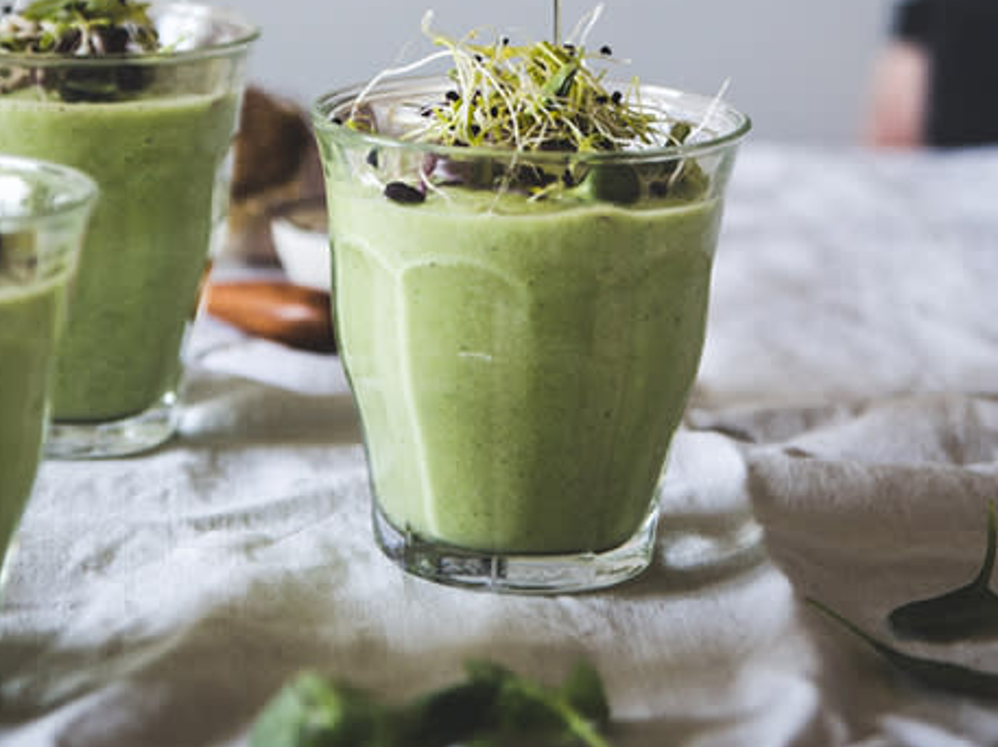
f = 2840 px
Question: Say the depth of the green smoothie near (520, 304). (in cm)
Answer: The range from the camera to the green smoothie near (520, 304) is 58.3cm.

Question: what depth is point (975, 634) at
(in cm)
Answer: Point (975, 634) appears at a camera distance of 55.5cm.

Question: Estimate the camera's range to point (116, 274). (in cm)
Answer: Point (116, 274) appears at a camera distance of 67.0cm.

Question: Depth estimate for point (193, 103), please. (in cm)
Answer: From where the picture was taken, point (193, 103) is about 67.8cm away.

